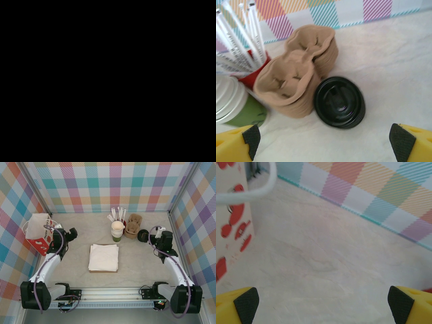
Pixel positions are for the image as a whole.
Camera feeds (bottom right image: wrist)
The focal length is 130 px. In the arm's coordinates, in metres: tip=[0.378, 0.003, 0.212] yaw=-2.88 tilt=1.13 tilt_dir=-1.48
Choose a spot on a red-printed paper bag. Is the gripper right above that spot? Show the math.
Red-printed paper bag: at (231, 229)
Where the gripper would land: (287, 323)
Offset right in the picture ≈ -0.112 m
Offset up in the picture ≈ 0.108 m
Picture right, in the arm's axes = (cos(yaw), sin(yaw)) = (cos(-2.88), sin(-2.88)) = (-0.966, -0.259)
Picture up, in the arm's axes = (-sin(yaw), cos(yaw)) = (0.259, -0.966)
Move = offset right · picture right + offset up · picture up = -0.112 · (-0.966, -0.259) + 0.108 · (0.259, -0.966) = (0.136, -0.075) m
Target = tip + move = (0.378, 0.003) + (0.136, -0.075) = (0.514, -0.072) m
Distance to move = √(0.136² + (-0.075)²) = 0.155 m
Lined up (within 0.02 m)? 0.155 ≥ 0.02, so no
